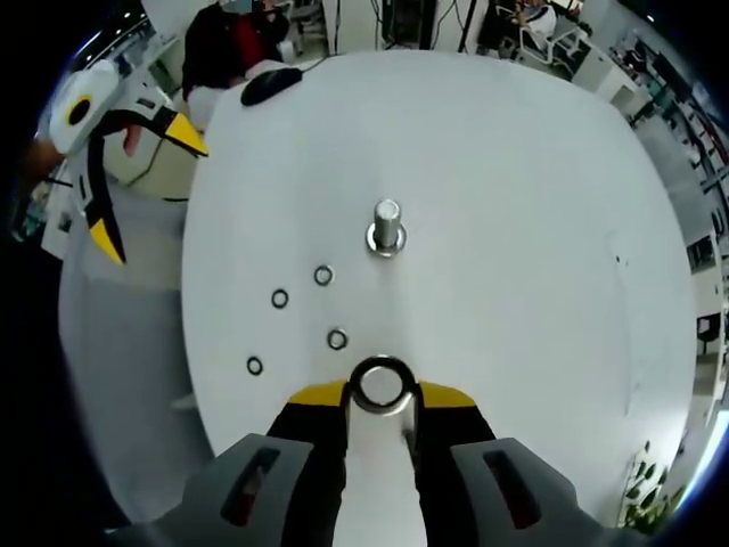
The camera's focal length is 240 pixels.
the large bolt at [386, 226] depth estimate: 17.2 cm.
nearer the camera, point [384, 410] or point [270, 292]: Point [384, 410].
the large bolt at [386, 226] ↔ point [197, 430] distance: 31.7 cm.
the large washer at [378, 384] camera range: 20.0 cm.
